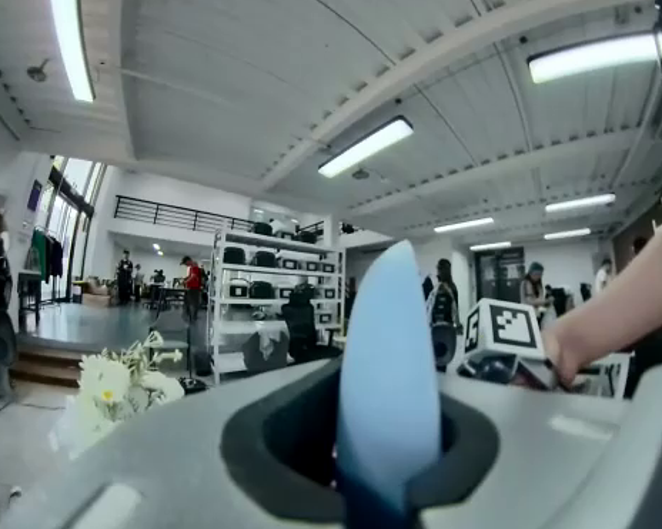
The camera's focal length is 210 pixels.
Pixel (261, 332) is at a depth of 6 feet.
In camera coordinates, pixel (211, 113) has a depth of 6 feet.
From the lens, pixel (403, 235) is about 17 feet away.
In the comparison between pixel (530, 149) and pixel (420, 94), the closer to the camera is pixel (420, 94).
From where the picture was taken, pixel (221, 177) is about 10 feet away.
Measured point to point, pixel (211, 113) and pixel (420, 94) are 7 feet apart.
